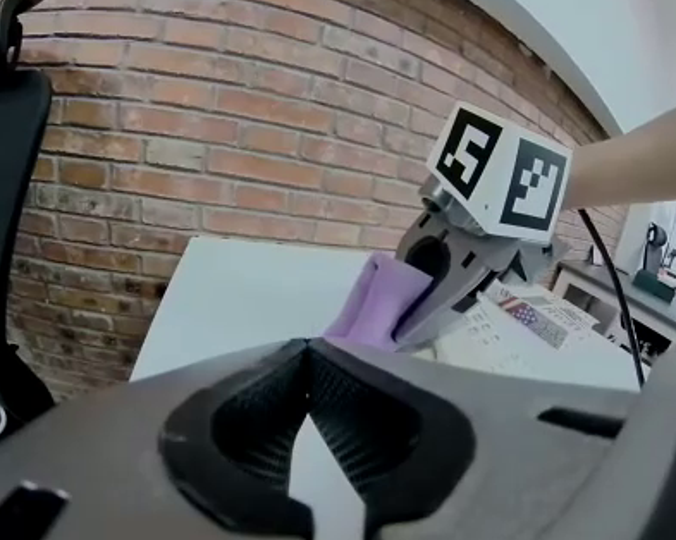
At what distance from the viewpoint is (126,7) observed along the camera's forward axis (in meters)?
0.22

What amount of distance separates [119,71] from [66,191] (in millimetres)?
265

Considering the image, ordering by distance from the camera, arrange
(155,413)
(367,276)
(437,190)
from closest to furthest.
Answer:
1. (155,413)
2. (437,190)
3. (367,276)

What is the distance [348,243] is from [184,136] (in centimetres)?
42.4

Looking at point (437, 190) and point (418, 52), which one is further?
point (418, 52)

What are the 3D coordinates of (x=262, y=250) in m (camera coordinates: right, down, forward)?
(-0.150, -0.037, 0.503)

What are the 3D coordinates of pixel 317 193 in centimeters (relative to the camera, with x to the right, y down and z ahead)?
(-4.2, -16.2, 53.3)

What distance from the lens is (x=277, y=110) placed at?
425 millimetres

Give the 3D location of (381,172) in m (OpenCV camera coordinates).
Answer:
(0.103, -0.218, 0.565)

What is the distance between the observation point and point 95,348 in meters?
0.51

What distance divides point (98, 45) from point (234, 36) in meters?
0.27

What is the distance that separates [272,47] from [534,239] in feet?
1.68

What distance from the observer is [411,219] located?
656 mm

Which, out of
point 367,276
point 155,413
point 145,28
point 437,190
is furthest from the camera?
point 145,28

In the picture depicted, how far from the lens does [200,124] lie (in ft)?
1.26

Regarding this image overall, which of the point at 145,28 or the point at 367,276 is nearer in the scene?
the point at 367,276

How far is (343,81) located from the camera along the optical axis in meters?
0.44

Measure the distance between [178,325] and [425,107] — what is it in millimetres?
653

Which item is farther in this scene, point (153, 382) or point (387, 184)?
point (387, 184)

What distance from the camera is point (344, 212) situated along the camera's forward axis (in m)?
0.58

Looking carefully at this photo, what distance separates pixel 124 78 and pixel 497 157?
1.879ft

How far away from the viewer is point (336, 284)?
1.501 ft

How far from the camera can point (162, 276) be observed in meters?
0.49
